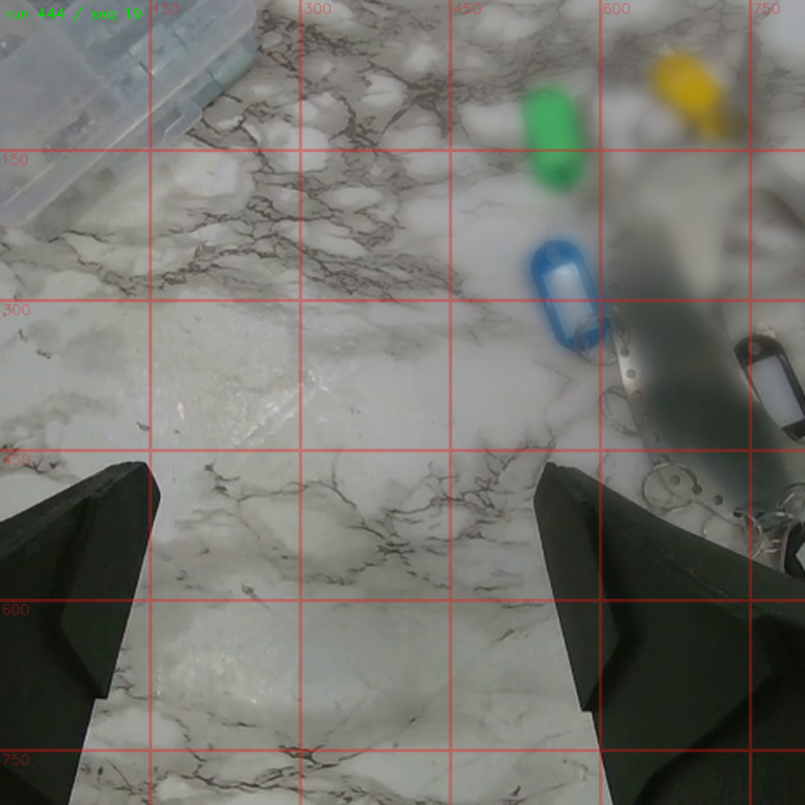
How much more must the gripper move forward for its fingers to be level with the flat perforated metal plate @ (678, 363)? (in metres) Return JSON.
{"estimate_m": 0.118}
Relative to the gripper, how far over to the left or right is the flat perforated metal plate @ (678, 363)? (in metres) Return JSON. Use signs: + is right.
{"right_m": 0.138}
